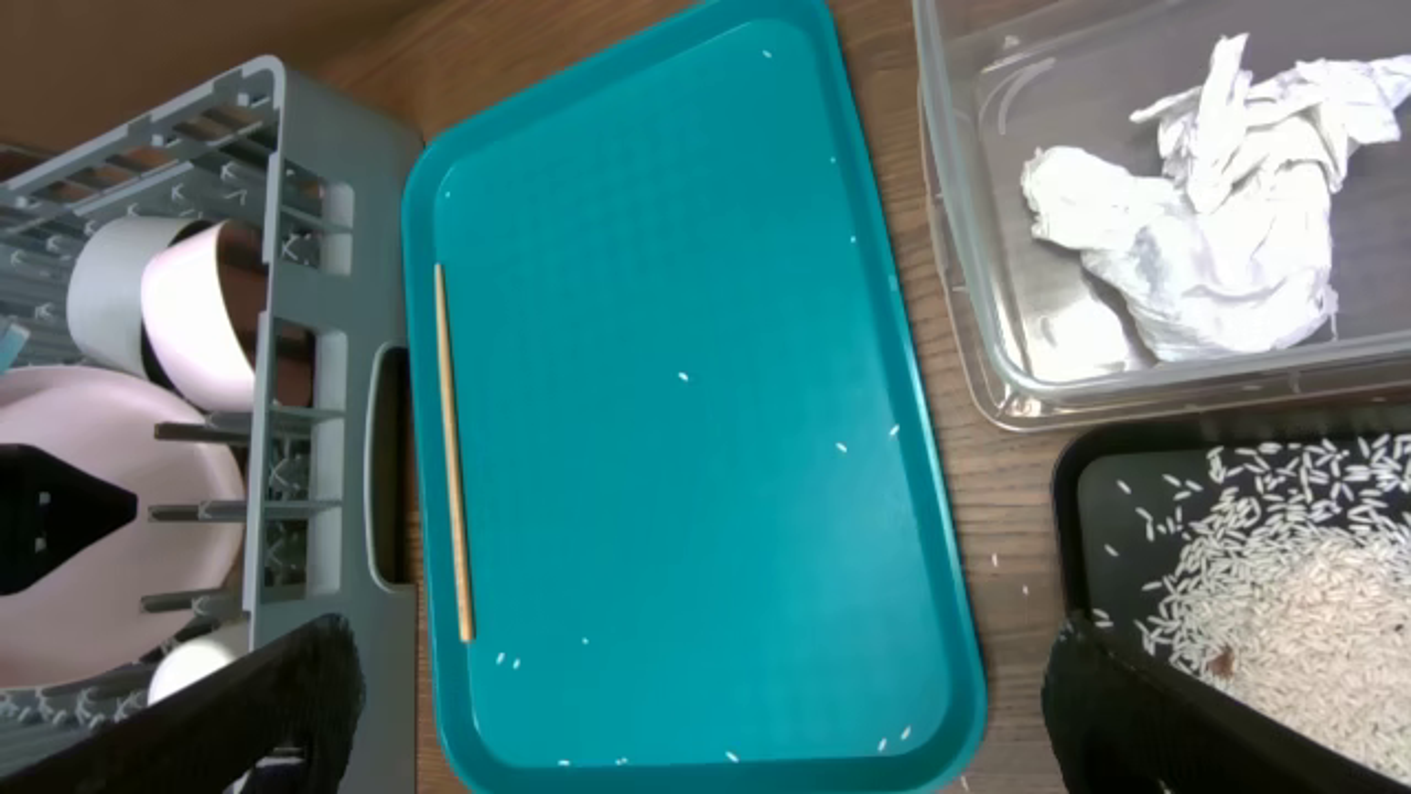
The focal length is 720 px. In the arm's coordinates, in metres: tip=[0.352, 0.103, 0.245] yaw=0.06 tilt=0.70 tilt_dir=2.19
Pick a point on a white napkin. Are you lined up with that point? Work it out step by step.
White napkin: pixel (1207, 241)
Where the gripper would land if lowered vertically: (930, 549)
Gap right in the image ≈ 0.106 m
Gap up in the image ≈ 0.115 m
Image right, in the arm's axes = (cos(yaw), sin(yaw)) = (cos(0.06), sin(0.06)) = (0.998, 0.060)
Image up, in the arm's axes = (-sin(yaw), cos(yaw)) = (-0.060, 0.998)
Move = gap right × image right + gap up × image up = 0.106 × (0.998, 0.060) + 0.115 × (-0.060, 0.998) = (0.099, 0.121) m
Goal = tip + move = (0.352, 0.103) + (0.099, 0.121) = (0.451, 0.224) m
Length of the move = √(0.099² + 0.121²) = 0.156 m
Lined up (within 0.02 m)? 0.156 ≥ 0.02, so no
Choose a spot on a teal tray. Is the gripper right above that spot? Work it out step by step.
Teal tray: pixel (722, 649)
Where the gripper would land if lowered vertically: (930, 549)
Gap right in the image ≈ -0.102 m
Gap up in the image ≈ -0.052 m
Image right, in the arm's axes = (cos(yaw), sin(yaw)) = (cos(0.06), sin(0.06)) = (0.998, 0.060)
Image up, in the arm's axes = (-sin(yaw), cos(yaw)) = (-0.060, 0.998)
Move = gap right × image right + gap up × image up = -0.102 × (0.998, 0.060) + (-0.052) × (-0.060, 0.998) = (-0.099, -0.058) m
Goal = tip + move = (0.352, 0.103) + (-0.099, -0.058) = (0.253, 0.045) m
Length of the move = √((-0.099)² + (-0.058)²) = 0.115 m
Lined up (within 0.02 m)? 0.115 ≥ 0.02, so no
